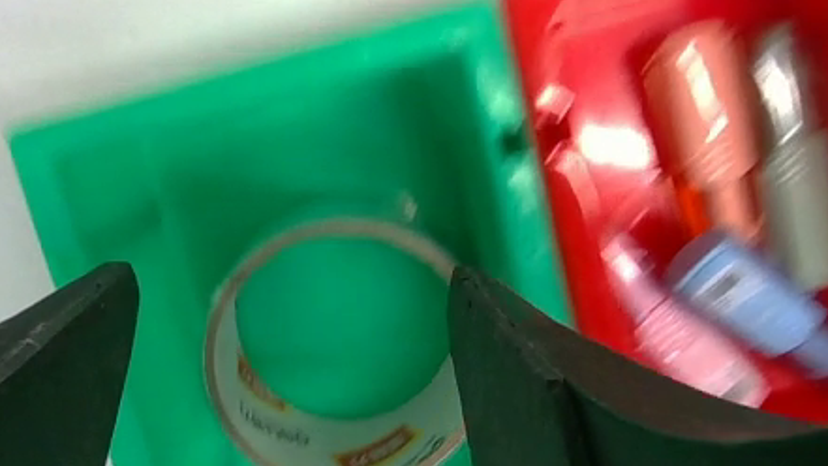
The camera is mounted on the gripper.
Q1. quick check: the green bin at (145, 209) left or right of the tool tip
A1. left

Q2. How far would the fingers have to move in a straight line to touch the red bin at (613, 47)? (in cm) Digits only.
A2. 15

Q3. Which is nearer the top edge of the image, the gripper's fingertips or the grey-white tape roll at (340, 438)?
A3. the gripper's fingertips

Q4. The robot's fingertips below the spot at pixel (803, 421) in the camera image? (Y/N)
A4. N

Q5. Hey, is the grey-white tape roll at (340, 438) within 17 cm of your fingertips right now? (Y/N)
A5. Y

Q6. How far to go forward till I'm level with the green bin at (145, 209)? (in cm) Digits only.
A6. 6

